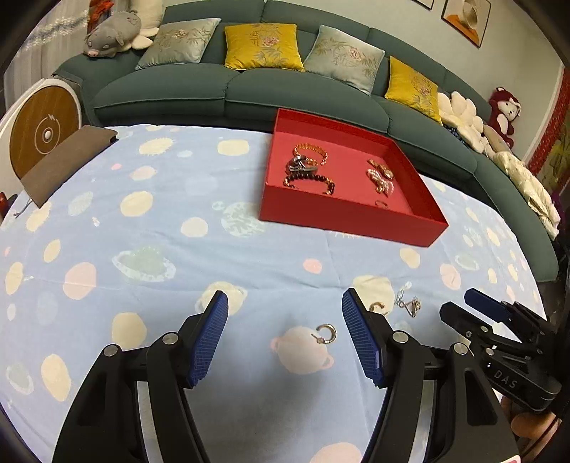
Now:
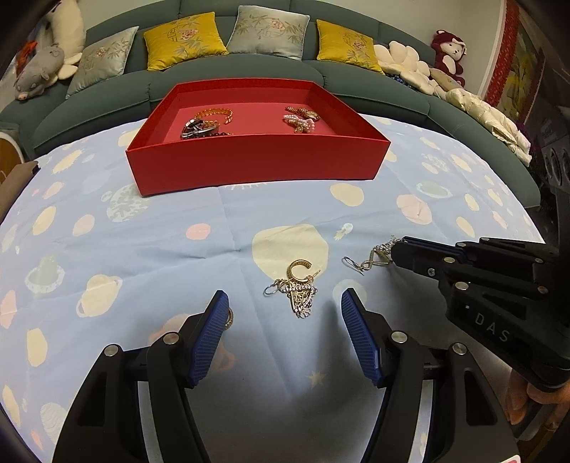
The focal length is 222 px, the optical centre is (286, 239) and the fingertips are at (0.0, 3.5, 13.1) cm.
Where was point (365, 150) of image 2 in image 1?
[430, 228]
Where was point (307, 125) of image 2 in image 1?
[387, 187]
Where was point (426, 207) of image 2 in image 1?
[458, 277]
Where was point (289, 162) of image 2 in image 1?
[380, 228]
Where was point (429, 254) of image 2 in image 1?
[468, 318]
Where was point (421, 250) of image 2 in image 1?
[465, 315]
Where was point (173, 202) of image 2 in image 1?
[289, 234]
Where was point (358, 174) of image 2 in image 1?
[419, 242]
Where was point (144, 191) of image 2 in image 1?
[263, 216]
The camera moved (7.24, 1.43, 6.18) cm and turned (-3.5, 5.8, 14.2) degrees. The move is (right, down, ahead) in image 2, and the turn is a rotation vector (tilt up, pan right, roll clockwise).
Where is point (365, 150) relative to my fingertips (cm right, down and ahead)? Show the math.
Match in image 1: (430, 228)
Lens distortion: large, but it has little effect on this depth
Without the rotation = (430, 228) rotated by (3.5, -5.8, -14.2) degrees = (393, 185)
Disparity in y = 185 - 150 = 35 px
Pixels from centre = 185 - 239 = -54 px
Depth = (focal length × move down - pixels from centre × move ahead) / disparity = (222 × 1.43 - (-54) × 6.18) / 35 = (317.46 - (-333.72)) / 35 = 651.18 / 35 = 18.6 cm
Right of the camera ≈ 7.4 cm
Down from the camera ≈ -8.3 cm
From the fingertips = (right, down, depth) - fingertips = (7.4, -8.3, 18.6) - (0.0, 3.5, 13.1) = (7.4, -11.8, 5.5) cm
Would the fingertips close on that exact spot? no
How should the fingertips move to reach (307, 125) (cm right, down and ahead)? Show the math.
Match in image 1: (387, 187)
Lens distortion: too large to triangulate
Depth ≈ 26.0 cm
Right of the camera ≈ 2.7 cm
Down from the camera ≈ -14.9 cm
From the fingertips = (right, down, depth) - fingertips = (2.7, -14.9, 26.0) - (0.0, 3.5, 13.1) = (2.7, -18.4, 12.9) cm
Would the fingertips close on that exact spot? no
